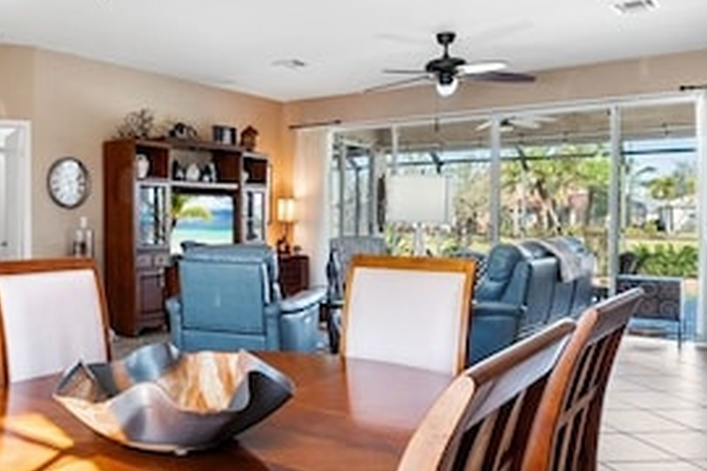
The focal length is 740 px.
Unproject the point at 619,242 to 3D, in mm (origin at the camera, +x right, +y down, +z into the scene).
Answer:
(2475, 59, 8098)

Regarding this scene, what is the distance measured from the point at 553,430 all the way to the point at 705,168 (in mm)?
6958

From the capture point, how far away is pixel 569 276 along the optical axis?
593cm

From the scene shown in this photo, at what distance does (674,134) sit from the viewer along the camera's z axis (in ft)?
26.2

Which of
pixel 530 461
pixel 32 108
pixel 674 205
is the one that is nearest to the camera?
pixel 530 461

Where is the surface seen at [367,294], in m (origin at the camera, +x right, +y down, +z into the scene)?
(0.03, 0.19, 2.46)

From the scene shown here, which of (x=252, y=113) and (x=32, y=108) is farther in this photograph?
(x=252, y=113)

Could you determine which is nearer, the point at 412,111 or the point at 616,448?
the point at 616,448

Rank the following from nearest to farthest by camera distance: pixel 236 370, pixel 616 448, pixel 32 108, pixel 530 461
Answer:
1. pixel 530 461
2. pixel 236 370
3. pixel 616 448
4. pixel 32 108

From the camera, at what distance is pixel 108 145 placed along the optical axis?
6.98m

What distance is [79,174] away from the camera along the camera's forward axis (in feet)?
22.0

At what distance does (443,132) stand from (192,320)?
5063 mm

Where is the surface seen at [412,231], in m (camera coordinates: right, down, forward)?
(0.61, -0.05, 9.18)

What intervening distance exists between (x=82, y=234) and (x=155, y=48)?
6.12ft

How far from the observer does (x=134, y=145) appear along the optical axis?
689cm

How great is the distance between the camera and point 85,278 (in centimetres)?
222

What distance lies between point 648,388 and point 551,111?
354 centimetres

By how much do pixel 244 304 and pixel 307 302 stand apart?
43 centimetres

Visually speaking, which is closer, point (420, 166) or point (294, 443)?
point (294, 443)

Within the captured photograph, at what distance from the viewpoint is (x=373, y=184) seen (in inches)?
370

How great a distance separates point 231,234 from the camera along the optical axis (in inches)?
328

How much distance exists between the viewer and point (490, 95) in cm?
845

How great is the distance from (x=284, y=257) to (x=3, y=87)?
13.1ft
